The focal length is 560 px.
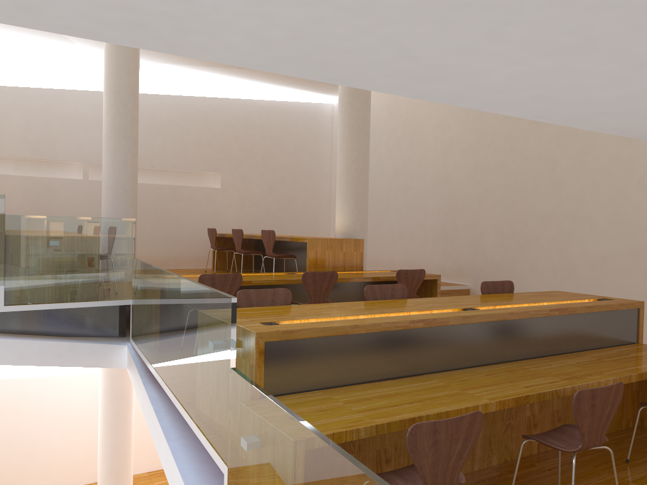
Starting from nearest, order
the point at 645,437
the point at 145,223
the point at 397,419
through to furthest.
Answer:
1. the point at 397,419
2. the point at 645,437
3. the point at 145,223

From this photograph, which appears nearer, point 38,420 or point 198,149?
point 38,420

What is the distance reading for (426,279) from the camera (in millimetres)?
6235

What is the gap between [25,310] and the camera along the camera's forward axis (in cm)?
483

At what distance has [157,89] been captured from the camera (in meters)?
9.13

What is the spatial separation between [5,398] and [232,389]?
280 inches

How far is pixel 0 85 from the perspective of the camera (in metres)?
7.89

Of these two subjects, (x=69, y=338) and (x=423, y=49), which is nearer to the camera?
(x=423, y=49)

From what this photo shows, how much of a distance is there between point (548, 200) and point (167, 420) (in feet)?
16.2

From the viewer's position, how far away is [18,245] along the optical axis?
4.78 meters

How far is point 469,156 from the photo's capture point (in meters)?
7.68

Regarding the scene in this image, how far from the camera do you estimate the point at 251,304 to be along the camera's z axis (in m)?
3.54

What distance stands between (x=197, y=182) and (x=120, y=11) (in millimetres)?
9488

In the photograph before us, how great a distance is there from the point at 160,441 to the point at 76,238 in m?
2.23

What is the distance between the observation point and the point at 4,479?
26.5ft

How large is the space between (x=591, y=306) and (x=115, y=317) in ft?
13.9

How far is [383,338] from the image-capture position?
2.98 meters

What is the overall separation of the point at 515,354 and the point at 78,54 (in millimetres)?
7726

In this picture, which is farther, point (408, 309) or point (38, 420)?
point (38, 420)

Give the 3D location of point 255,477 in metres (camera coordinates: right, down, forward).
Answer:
(-0.27, 0.92, 2.21)

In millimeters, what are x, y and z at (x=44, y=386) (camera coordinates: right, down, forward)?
(-4136, 2131, 8309)

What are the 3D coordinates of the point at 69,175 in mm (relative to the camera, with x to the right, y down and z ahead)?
(-3889, -1022, 8589)

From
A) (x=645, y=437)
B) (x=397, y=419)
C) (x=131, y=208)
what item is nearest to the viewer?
(x=397, y=419)
